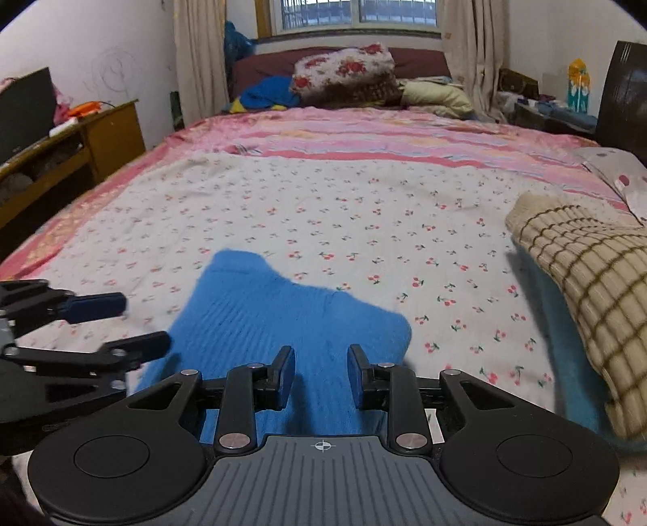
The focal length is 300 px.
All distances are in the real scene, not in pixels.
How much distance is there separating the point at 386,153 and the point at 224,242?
1.432ft

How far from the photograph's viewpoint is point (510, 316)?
262 millimetres

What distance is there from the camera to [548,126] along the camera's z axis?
1.04 metres

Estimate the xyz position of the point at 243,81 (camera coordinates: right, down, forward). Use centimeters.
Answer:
(-61.6, -150.8, 188.2)

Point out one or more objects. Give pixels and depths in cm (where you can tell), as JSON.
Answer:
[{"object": "cherry-print bedspread", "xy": [323, 211], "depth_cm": 44.1}, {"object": "stacked checked sweater", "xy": [586, 259]}]

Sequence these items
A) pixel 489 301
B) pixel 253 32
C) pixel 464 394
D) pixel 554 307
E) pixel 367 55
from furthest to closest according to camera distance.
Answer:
pixel 253 32 > pixel 367 55 > pixel 489 301 > pixel 554 307 > pixel 464 394

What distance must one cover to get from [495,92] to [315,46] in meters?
1.34

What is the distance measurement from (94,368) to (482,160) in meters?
0.75

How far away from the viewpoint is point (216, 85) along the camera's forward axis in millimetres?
1887

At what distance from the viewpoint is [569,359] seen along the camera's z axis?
174 mm

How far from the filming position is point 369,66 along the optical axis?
1338 millimetres

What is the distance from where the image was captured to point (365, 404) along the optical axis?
0.09 m

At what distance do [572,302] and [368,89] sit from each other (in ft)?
5.64

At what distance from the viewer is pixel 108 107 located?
1138 millimetres

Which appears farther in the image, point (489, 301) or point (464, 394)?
point (489, 301)

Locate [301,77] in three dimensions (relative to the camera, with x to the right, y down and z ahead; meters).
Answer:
(-0.131, -1.148, 1.440)

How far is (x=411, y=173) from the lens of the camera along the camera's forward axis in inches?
21.09

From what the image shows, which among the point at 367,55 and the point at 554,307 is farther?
the point at 367,55
